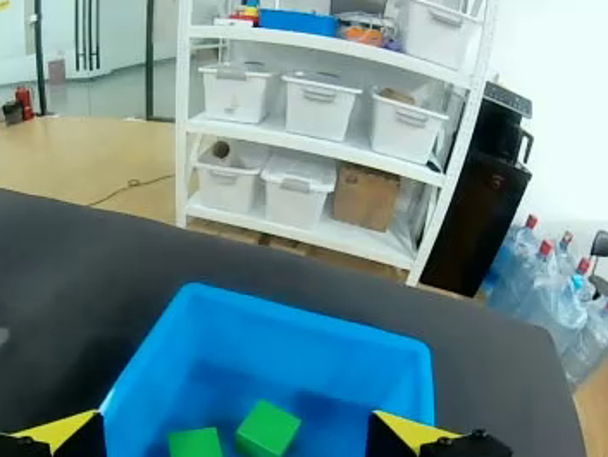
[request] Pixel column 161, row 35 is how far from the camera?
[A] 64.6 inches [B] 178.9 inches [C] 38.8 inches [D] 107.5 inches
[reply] [D] 107.5 inches
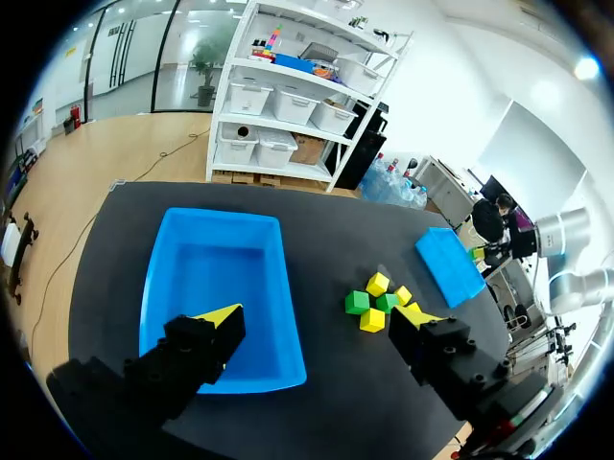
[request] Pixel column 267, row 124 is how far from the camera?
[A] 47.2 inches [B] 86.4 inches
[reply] [A] 47.2 inches
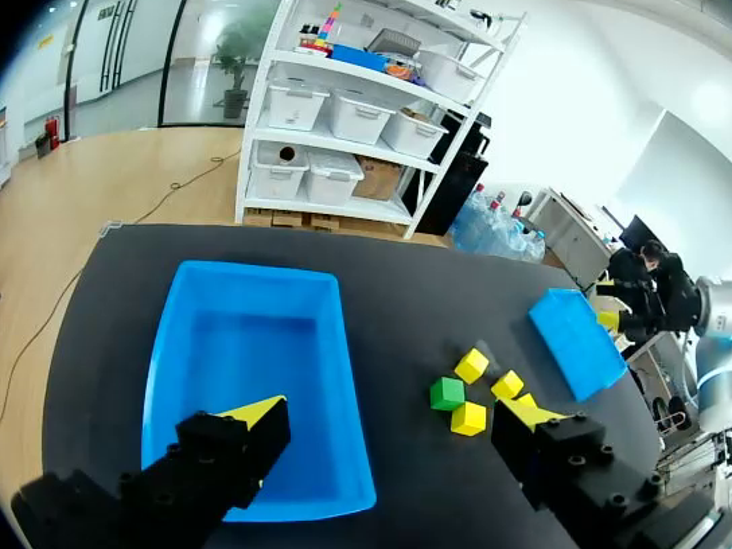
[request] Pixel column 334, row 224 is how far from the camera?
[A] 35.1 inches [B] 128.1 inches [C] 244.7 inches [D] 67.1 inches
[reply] [D] 67.1 inches
